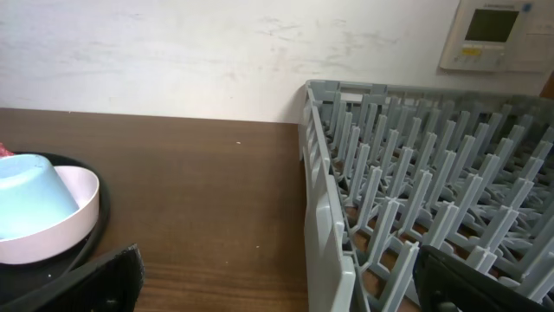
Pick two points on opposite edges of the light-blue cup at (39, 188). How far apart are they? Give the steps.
Real size ~ 7.4 cm
Edges: (39, 155), (39, 230)
Size in the image = 230 - 155 = 75 px
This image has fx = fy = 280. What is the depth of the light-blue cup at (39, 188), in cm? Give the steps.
Distance = focal length * real size / size in the image = 280 * 7.4 / 75 = 27.6 cm
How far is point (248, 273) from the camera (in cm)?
28.6
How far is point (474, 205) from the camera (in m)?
0.383
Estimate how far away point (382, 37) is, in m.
0.532
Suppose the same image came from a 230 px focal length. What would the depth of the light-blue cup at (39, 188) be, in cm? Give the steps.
Distance = focal length * real size / size in the image = 230 * 7.4 / 75 = 22.7 cm
